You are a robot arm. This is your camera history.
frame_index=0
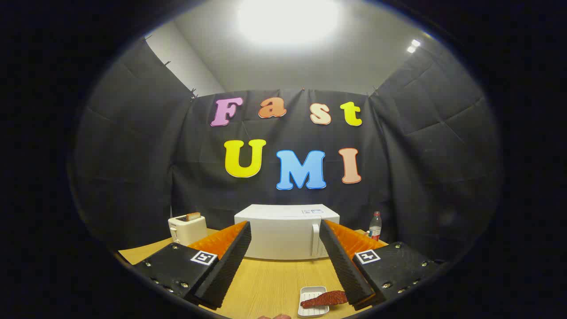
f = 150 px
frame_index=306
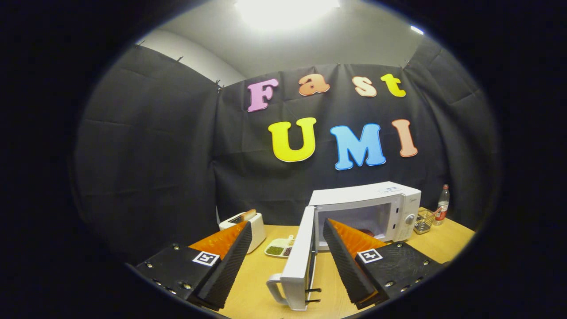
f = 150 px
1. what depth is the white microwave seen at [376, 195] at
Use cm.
40.5
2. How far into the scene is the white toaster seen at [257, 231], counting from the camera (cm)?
53.8
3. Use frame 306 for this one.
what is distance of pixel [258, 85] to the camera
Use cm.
100.4
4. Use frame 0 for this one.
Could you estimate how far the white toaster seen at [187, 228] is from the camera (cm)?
46.2
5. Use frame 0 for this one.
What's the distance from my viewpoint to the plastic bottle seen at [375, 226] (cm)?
51.1
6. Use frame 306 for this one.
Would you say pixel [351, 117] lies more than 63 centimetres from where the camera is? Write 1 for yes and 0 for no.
1
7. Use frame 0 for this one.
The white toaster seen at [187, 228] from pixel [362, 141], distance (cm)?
131.1
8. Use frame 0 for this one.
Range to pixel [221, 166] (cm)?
96.1
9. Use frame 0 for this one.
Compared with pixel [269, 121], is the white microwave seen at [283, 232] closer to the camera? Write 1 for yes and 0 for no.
1
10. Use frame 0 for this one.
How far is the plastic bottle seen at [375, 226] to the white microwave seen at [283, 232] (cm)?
41.4
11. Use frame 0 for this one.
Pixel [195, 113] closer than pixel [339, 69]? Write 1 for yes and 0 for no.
1
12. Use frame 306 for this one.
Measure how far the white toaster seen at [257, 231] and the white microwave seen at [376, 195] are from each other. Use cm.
48.7
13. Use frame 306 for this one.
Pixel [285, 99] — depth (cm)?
95.0
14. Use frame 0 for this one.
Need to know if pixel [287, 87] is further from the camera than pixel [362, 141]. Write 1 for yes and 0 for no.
1
